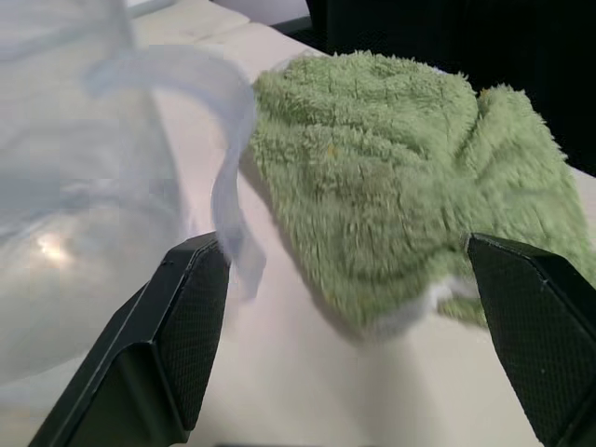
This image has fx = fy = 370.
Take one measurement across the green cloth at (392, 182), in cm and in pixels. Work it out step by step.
Physical span ≈ 12.1 cm
Edge pixels: (273, 206), (559, 149)
Span in the image = √((559 - 273)² + (206 - 149)²) = 292 px
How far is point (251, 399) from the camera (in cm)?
11.3
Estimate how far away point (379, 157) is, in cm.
14.0
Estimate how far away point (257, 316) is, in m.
0.131
